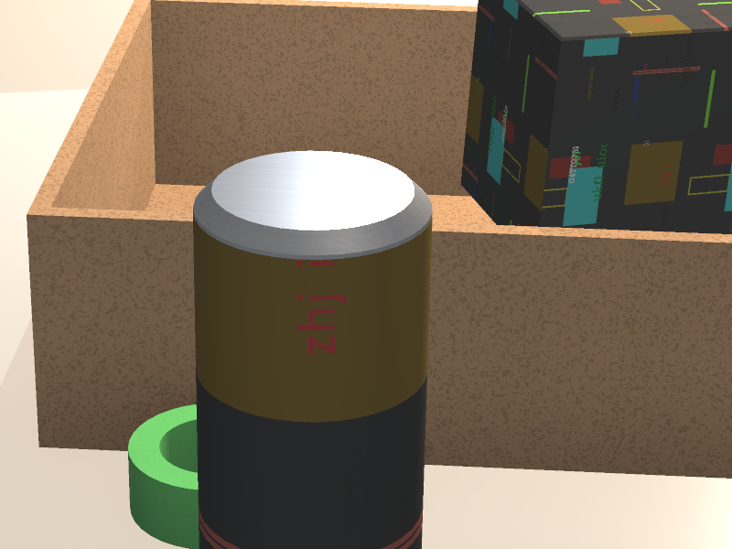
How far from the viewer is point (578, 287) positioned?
2.010 feet

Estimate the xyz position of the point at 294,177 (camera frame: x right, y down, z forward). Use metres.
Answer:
(-0.016, -0.022, 0.488)

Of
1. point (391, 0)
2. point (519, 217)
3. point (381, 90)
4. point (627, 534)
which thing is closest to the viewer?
point (627, 534)

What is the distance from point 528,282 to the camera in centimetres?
61.3

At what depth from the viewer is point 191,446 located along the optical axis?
0.626 m

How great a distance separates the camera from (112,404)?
2.093 ft

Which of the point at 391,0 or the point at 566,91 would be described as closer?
the point at 566,91

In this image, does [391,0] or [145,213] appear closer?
[145,213]

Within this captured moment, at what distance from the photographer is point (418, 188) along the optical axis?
0.488 m

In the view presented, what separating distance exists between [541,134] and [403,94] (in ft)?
0.511

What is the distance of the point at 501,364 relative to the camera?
624mm

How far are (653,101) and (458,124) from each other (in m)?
0.161

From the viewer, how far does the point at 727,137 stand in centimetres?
66.5

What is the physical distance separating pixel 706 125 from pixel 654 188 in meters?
0.024

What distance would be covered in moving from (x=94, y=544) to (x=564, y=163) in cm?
17.8

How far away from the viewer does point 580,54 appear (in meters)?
0.634

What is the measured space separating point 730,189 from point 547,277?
91mm

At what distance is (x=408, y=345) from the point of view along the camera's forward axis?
1.581 feet

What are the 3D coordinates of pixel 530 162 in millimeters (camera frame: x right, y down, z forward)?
(50, -34, 659)

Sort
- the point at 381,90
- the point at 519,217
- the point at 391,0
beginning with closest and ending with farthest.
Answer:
the point at 519,217
the point at 381,90
the point at 391,0

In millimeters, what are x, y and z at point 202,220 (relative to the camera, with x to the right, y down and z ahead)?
(-35, -12, 475)

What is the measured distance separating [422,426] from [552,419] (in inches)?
5.43
